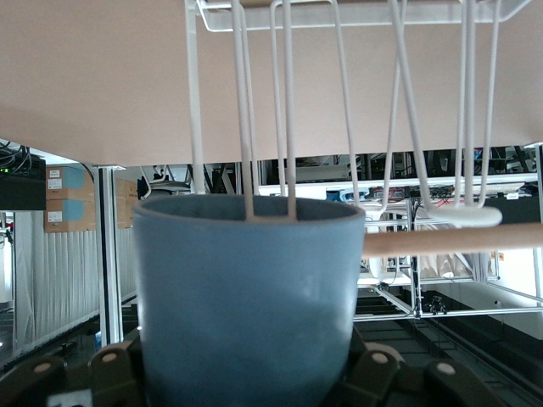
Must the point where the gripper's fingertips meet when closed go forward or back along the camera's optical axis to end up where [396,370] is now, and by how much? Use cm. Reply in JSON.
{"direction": "back", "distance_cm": 6.1}

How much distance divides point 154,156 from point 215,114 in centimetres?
33.3

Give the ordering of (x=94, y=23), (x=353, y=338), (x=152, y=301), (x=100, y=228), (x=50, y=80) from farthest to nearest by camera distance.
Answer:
(x=100, y=228), (x=50, y=80), (x=94, y=23), (x=353, y=338), (x=152, y=301)

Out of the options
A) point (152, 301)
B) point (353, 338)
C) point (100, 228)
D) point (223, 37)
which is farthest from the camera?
point (100, 228)

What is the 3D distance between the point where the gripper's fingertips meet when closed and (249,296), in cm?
9.3

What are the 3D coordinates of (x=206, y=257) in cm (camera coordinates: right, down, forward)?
(-1.6, 1.2, 7.8)

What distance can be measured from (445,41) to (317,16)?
0.14 metres

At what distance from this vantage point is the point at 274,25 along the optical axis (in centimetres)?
25.1

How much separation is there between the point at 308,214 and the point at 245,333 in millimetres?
73

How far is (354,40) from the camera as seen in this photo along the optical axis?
29.6cm

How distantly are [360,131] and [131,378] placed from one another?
60.2 cm

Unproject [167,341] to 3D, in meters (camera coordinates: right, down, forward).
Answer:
(-0.029, 0.036, 0.088)

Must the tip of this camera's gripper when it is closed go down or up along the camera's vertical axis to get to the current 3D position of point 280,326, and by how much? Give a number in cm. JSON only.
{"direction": "up", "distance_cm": 3.2}

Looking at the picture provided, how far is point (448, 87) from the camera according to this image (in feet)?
1.38

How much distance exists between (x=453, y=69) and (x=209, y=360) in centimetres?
40.4

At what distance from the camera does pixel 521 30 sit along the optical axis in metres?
0.30

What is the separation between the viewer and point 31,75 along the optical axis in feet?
1.09

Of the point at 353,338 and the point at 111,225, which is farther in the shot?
the point at 111,225

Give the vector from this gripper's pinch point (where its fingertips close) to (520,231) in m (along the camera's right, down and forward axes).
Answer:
(0.139, -0.049, 0.005)

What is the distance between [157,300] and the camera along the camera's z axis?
88mm

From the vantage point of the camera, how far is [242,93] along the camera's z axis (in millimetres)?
337

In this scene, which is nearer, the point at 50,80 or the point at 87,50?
the point at 87,50

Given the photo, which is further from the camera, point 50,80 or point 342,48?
point 50,80

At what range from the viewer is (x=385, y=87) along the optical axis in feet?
1.35

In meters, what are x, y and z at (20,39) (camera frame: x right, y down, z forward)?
(-0.207, -0.137, 0.268)

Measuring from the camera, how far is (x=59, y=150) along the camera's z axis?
64.2 centimetres

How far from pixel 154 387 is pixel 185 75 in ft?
1.07
